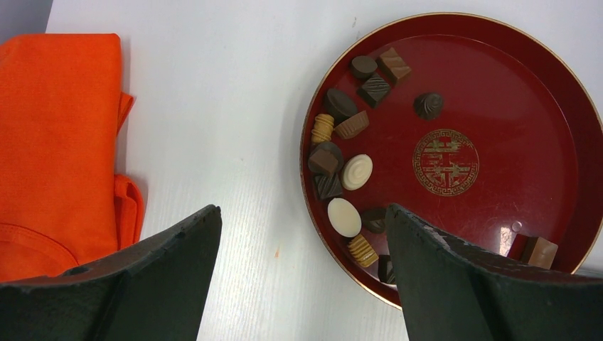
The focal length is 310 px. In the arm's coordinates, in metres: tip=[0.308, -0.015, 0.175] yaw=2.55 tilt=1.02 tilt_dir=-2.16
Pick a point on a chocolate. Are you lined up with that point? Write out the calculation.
Chocolate: at (375, 88)
Going straight down, the gripper lands at: (303, 212)
Offset right in the image ≈ 0.073 m
Offset up in the image ≈ 0.124 m
Image right, in the arm's axes = (cos(yaw), sin(yaw)) = (cos(2.55), sin(2.55)) = (-0.830, 0.558)
Image up, in the arm's axes = (-sin(yaw), cos(yaw)) = (-0.558, -0.830)
Move = offset right * image right + offset up * image up = 0.073 * (-0.830, 0.558) + 0.124 * (-0.558, -0.830) = (-0.130, -0.062) m
Target = tip + move = (0.308, -0.015) + (-0.130, -0.062) = (0.178, -0.077) m
Length of the move = sqrt((-0.130)^2 + (-0.062)^2) = 0.144 m
Lined up (within 0.02 m)? 0.144 >= 0.02, so no
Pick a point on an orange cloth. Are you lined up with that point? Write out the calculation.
Orange cloth: at (72, 205)
Going straight down, the gripper lands at: (303, 212)
Offset right in the image ≈ -0.220 m
Offset up in the image ≈ 0.006 m
Image right, in the arm's axes = (cos(yaw), sin(yaw)) = (cos(2.55), sin(2.55)) = (-0.830, 0.558)
Image up, in the arm's axes = (-sin(yaw), cos(yaw)) = (-0.558, -0.830)
Move = offset right * image right + offset up * image up = -0.220 * (-0.830, 0.558) + 0.006 * (-0.558, -0.830) = (0.179, -0.128) m
Target = tip + move = (0.308, -0.015) + (0.179, -0.128) = (0.487, -0.143) m
Length of the move = sqrt(0.179^2 + (-0.128)^2) = 0.220 m
Lined up (within 0.02 m)? 0.220 >= 0.02, so no
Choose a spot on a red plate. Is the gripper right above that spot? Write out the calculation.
Red plate: at (522, 187)
Going straight down, the gripper lands at: (303, 212)
Offset right in the image ≈ 0.227 m
Offset up in the image ≈ 0.023 m
Image right, in the arm's axes = (cos(yaw), sin(yaw)) = (cos(2.55), sin(2.55)) = (-0.830, 0.558)
Image up, in the arm's axes = (-sin(yaw), cos(yaw)) = (-0.558, -0.830)
Move = offset right * image right + offset up * image up = 0.227 * (-0.830, 0.558) + 0.023 * (-0.558, -0.830) = (-0.201, 0.108) m
Target = tip + move = (0.308, -0.015) + (-0.201, 0.108) = (0.107, 0.093) m
Length of the move = sqrt((-0.201)^2 + 0.108^2) = 0.228 m
Lined up (within 0.02 m)? 0.228 >= 0.02, so no
